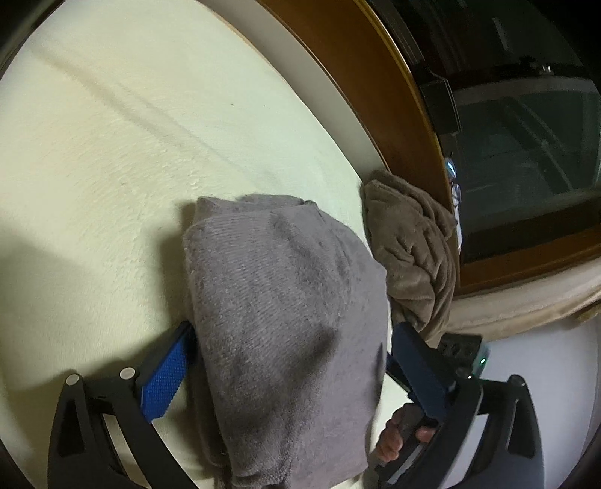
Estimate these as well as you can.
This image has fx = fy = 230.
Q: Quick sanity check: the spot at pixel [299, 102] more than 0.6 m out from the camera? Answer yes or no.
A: no
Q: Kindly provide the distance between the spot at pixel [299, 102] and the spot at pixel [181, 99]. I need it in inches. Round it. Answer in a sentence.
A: Taking depth into account, the spot at pixel [299, 102] and the spot at pixel [181, 99] are 8 in apart.
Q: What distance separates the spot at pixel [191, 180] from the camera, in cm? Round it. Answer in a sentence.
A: The distance from the camera to the spot at pixel [191, 180] is 12 cm.
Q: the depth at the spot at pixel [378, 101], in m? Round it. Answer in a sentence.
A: The estimated depth of the spot at pixel [378, 101] from the camera is 0.26 m.
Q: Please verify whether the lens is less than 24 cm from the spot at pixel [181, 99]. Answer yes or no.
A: yes
